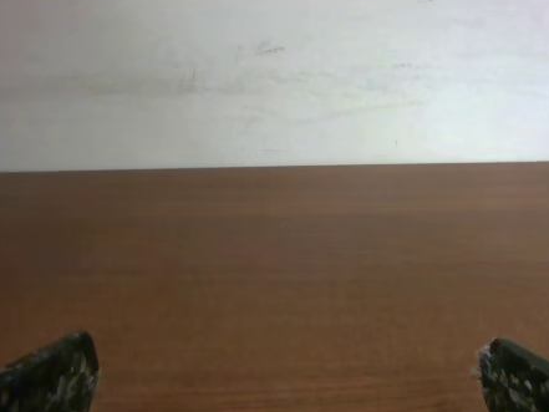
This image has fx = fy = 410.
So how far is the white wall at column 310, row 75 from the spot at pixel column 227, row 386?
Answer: 42.6 cm
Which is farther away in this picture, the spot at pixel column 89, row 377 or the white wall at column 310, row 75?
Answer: The white wall at column 310, row 75
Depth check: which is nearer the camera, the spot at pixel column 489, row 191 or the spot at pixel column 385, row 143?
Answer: The spot at pixel column 489, row 191
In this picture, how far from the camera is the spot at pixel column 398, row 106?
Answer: 57.6 cm
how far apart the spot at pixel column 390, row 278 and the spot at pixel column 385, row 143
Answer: 28.3 cm
